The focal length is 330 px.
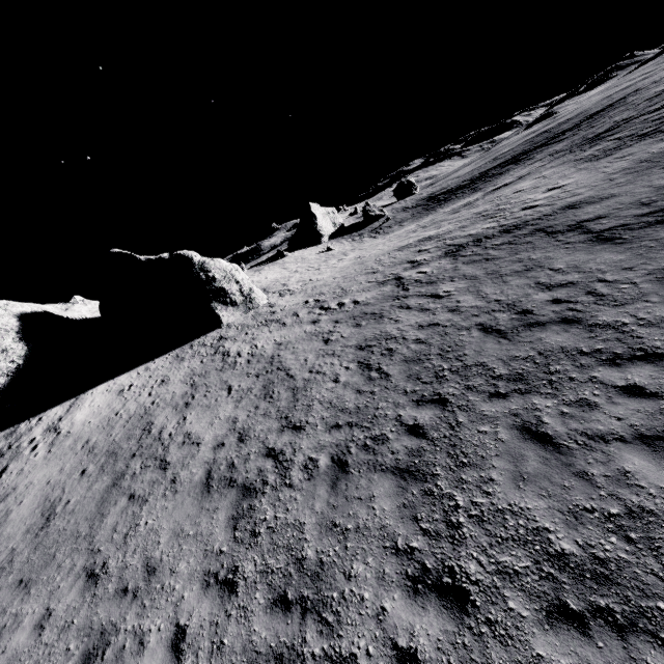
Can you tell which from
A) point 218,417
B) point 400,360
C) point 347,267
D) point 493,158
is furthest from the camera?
point 493,158

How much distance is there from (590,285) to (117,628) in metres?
13.8

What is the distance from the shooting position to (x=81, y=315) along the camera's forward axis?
24328mm

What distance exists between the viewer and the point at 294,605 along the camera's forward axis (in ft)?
17.8

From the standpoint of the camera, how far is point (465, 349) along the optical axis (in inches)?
376

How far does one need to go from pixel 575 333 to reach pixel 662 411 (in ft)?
9.47

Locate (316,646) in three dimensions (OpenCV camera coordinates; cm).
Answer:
(-22, 454, 479)

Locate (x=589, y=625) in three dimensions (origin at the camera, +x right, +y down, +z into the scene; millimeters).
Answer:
(2945, 3348, 3793)

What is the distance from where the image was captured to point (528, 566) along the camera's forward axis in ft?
14.8

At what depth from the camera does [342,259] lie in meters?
34.2

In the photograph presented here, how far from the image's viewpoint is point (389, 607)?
4.81 m

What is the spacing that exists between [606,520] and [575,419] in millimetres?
1941

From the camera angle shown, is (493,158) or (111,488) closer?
(111,488)

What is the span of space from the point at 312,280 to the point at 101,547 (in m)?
22.0

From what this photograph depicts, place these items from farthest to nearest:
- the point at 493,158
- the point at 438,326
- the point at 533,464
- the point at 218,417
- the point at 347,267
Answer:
1. the point at 493,158
2. the point at 347,267
3. the point at 218,417
4. the point at 438,326
5. the point at 533,464

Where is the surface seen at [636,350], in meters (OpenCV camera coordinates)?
(6.22, 0.37, 6.79)

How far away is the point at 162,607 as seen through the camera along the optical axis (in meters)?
6.41

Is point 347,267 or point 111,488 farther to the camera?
point 347,267

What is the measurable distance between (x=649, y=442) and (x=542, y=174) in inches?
1128

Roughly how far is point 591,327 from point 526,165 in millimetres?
41558

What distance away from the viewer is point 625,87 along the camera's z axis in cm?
5019

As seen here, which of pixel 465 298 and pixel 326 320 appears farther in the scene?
pixel 326 320

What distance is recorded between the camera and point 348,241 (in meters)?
58.2
